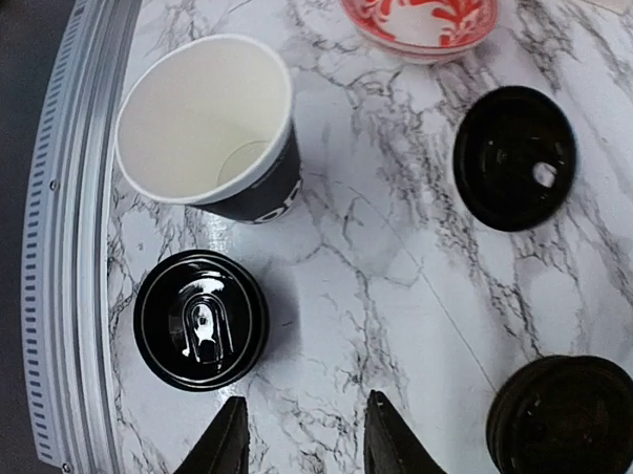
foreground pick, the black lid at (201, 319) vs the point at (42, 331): black lid at (201, 319)
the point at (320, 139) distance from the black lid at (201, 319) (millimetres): 150
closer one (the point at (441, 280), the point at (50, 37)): point at (441, 280)
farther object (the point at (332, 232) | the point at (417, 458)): point at (332, 232)
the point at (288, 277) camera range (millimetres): 242
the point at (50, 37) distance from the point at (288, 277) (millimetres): 456
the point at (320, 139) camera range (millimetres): 256
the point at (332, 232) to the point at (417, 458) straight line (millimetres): 187
